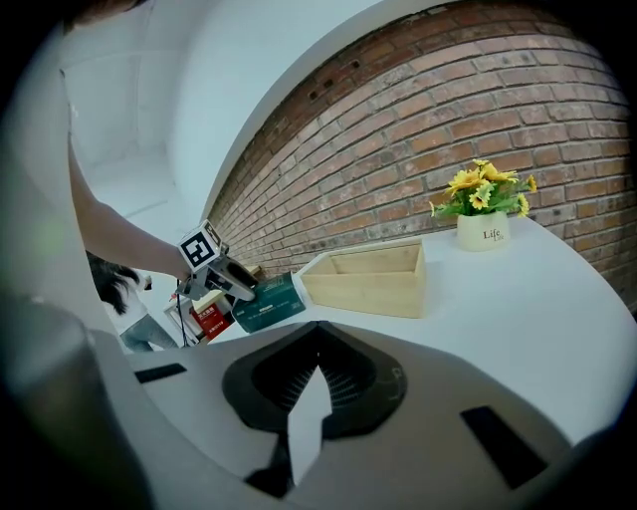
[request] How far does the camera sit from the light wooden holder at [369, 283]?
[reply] 8.4 in
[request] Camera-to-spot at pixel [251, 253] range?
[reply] 49.0 in
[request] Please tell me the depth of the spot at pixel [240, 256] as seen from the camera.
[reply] 57.0 in
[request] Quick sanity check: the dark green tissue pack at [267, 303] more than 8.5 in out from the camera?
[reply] yes
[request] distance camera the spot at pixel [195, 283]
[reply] 9.9 in
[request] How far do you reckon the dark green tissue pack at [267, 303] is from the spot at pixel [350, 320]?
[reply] 7.2 in
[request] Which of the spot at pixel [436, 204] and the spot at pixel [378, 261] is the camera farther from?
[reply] the spot at pixel [436, 204]
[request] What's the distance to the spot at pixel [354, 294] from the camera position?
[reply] 9.6 in
